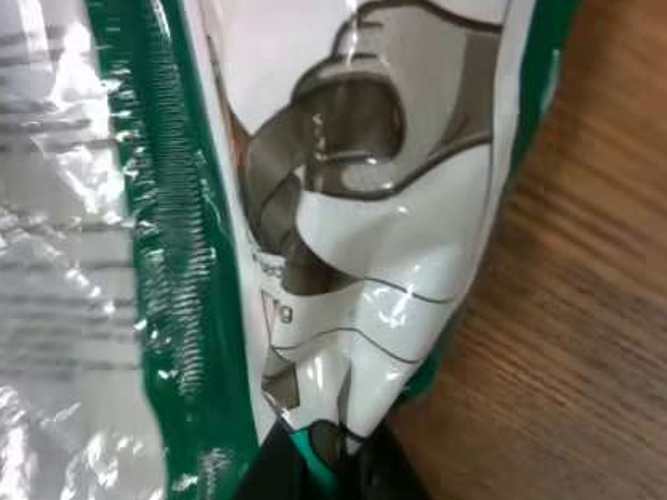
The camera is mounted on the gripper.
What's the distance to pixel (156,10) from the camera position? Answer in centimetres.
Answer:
9
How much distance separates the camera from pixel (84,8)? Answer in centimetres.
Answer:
10
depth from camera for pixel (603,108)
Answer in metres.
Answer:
0.09
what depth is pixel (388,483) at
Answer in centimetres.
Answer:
7
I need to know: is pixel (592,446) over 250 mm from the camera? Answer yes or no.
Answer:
No.
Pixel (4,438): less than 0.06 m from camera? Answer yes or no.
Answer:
No.
